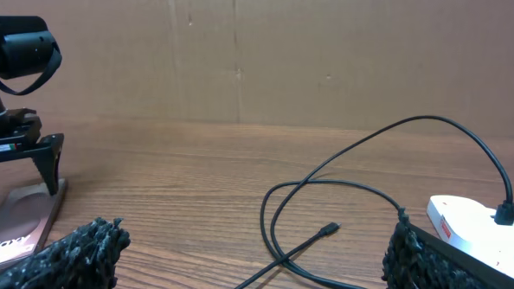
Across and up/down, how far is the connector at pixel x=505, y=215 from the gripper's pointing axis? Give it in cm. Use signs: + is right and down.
23.5, 10.9

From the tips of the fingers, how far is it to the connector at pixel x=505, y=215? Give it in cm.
29.3

